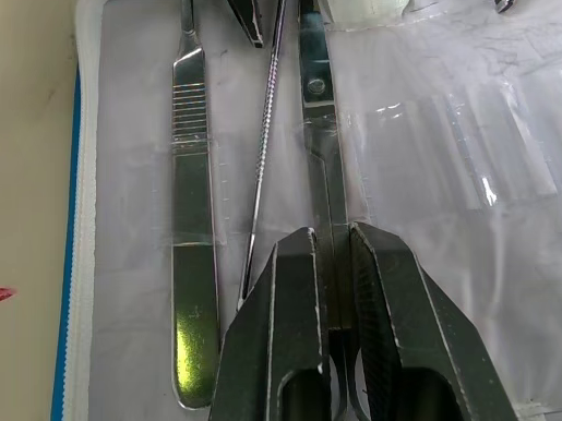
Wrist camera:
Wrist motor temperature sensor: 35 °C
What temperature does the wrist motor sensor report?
The wrist motor sensor reports 35 °C.
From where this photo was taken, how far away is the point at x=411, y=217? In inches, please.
4
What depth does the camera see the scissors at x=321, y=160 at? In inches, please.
4
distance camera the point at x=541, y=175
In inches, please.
4
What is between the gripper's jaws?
A metal scissors-like tool
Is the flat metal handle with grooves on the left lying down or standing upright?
It is lying down.
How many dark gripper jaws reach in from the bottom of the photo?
There are two dark gripper jaws.
